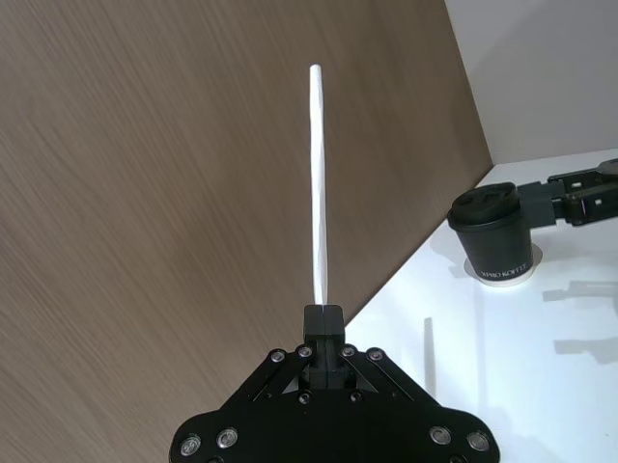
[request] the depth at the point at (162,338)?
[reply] 0.366m
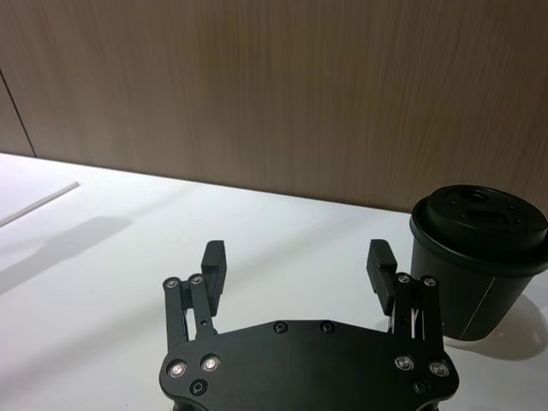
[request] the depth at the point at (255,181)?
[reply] 0.463m
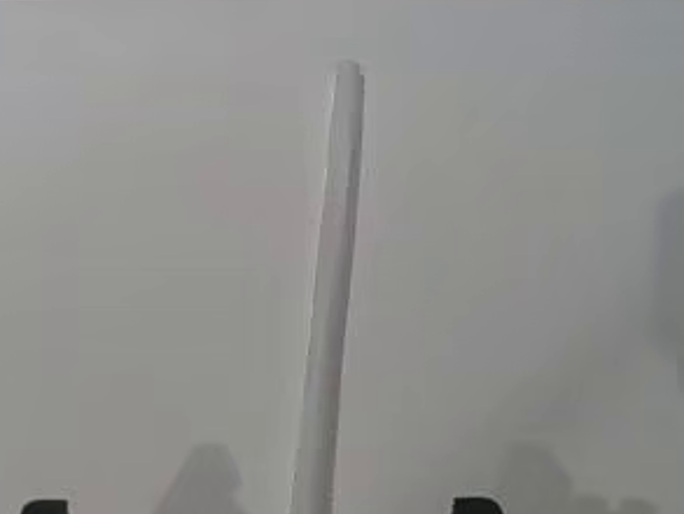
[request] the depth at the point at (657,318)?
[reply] 0.256m
